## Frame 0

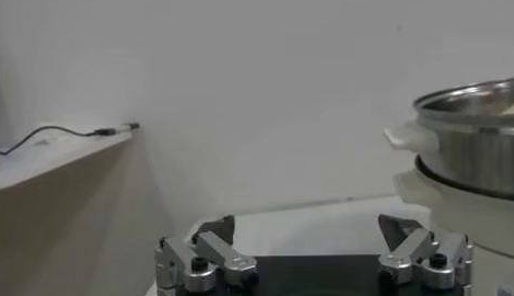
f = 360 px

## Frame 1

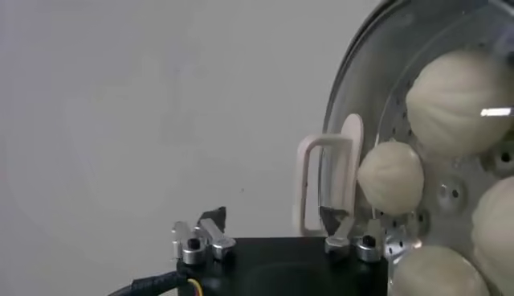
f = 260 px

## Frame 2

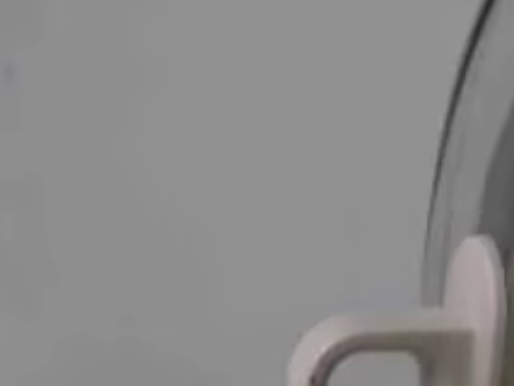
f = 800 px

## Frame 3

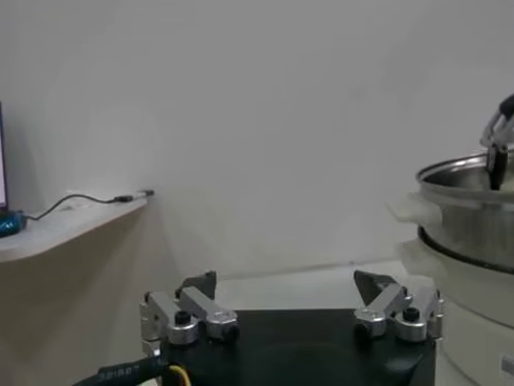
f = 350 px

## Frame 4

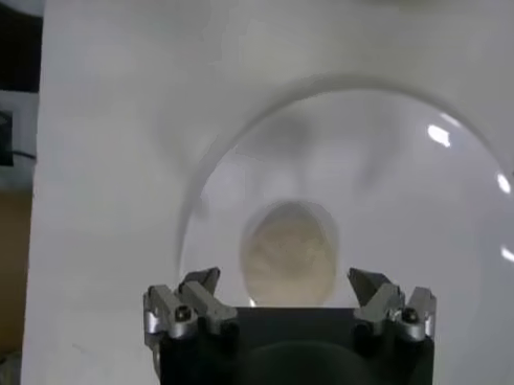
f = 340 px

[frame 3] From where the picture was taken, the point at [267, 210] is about 73.5 cm away.
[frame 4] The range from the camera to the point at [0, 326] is 96.6 cm.
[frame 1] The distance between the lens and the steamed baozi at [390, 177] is 25.7 cm.
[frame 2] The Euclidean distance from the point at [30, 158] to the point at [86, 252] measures 6.7 cm.
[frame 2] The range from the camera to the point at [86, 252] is 49.8 cm.
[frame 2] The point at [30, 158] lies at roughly 49.6 cm from the camera.
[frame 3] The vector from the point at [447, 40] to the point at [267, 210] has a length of 47.4 cm.
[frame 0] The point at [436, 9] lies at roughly 62.6 cm from the camera.
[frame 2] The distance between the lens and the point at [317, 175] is 50.6 cm.
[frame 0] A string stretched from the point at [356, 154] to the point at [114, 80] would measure 50.4 cm.
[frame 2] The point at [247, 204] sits 50.4 cm from the camera.
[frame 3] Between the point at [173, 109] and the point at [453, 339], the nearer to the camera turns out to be the point at [453, 339].
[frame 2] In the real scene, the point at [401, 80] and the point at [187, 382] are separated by 23.5 cm, point to point.
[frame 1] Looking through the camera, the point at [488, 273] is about 18.9 cm away.
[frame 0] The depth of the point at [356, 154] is 71.0 cm.
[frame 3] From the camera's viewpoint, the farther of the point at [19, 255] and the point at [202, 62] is the point at [202, 62].
